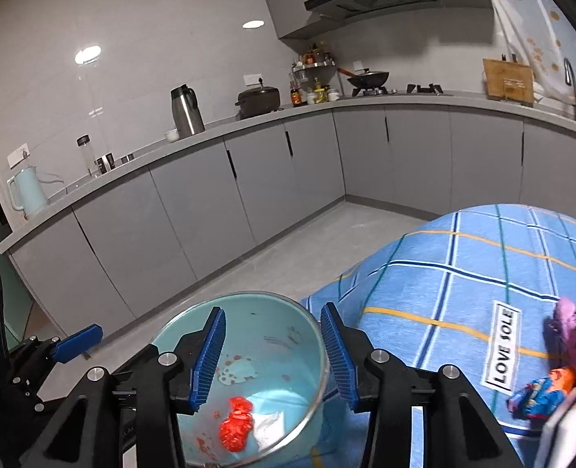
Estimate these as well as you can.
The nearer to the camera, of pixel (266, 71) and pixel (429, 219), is pixel (429, 219).
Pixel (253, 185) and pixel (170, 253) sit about 0.57 m from each other.
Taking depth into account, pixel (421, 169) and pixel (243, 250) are 1.16 m apart.
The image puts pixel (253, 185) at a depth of 1.34 m.
